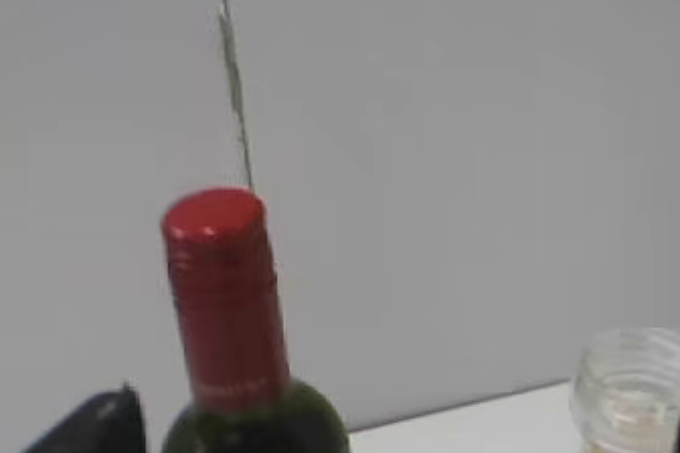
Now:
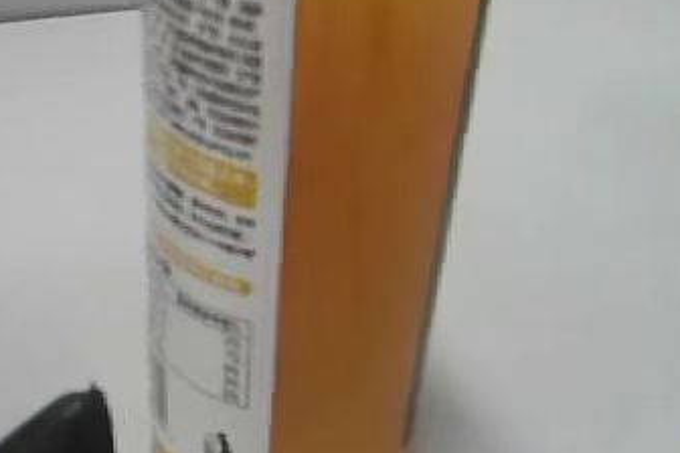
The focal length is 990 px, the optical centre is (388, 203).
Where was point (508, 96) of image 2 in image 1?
out of view
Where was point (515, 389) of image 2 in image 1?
out of view
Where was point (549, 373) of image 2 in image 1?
out of view
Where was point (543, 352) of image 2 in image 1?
out of view
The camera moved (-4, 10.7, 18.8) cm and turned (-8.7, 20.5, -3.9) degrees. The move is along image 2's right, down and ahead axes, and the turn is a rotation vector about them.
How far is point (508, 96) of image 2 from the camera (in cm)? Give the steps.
Same point in image 1: out of view, so can't triangulate
Depth by eye: about 36.0 cm
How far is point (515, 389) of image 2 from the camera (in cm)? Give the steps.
Same point in image 1: out of view, so can't triangulate
Depth by eye: about 23.3 cm
